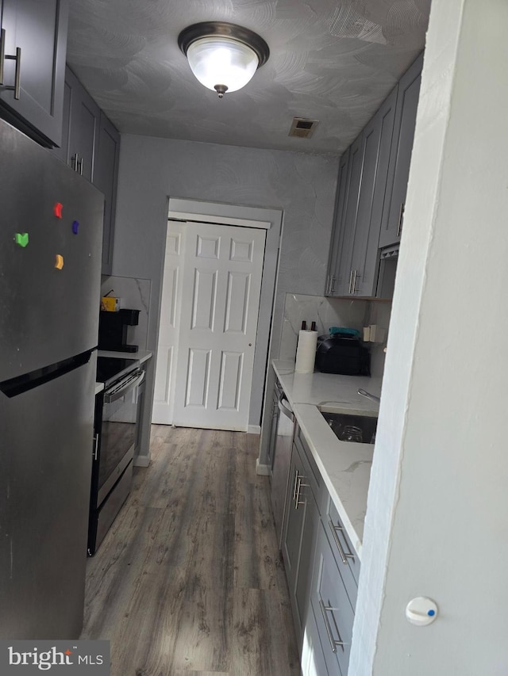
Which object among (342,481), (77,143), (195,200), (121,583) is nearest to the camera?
(342,481)

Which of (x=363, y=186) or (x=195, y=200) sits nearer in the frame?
(x=363, y=186)

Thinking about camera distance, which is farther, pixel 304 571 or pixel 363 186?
pixel 363 186

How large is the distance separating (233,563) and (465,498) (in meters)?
1.93

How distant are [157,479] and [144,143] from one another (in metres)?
2.41

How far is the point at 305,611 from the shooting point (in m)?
1.69

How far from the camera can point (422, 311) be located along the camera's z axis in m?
0.75

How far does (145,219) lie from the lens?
349 centimetres

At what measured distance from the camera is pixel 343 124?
2832 mm

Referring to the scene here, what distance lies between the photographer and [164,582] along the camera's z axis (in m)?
2.25

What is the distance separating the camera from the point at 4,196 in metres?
1.01

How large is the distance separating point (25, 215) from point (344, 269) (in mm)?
2288

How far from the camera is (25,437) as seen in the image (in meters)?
1.21

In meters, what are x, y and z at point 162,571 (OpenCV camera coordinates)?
(-0.44, 1.13, 2.33)

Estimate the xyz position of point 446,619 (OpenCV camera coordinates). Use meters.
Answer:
(0.33, 0.48, 0.82)

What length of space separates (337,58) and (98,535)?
251cm

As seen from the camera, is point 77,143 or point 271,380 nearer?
point 77,143

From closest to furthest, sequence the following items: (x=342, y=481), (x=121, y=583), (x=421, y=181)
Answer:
(x=421, y=181) < (x=342, y=481) < (x=121, y=583)

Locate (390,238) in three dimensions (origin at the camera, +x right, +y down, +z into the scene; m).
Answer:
(0.62, -0.45, 2.17)

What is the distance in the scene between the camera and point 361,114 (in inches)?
104

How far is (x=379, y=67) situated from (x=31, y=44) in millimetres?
1418

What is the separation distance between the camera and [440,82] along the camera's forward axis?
0.75m

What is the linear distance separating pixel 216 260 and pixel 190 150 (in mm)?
1269
